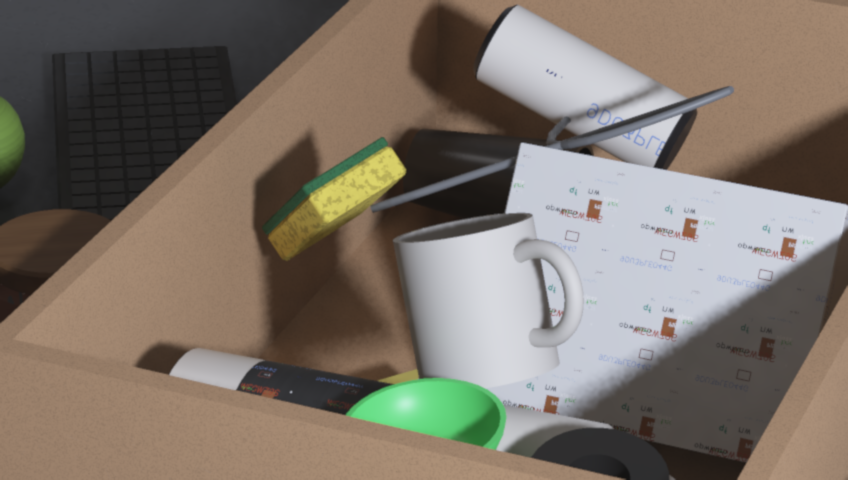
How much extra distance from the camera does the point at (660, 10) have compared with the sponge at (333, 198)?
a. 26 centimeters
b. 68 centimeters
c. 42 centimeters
a. 26 centimeters

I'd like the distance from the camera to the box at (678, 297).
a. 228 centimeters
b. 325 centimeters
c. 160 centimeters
c. 160 centimeters

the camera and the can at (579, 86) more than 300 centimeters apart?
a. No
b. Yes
a. No

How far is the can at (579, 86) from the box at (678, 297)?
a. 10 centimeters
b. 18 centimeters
b. 18 centimeters

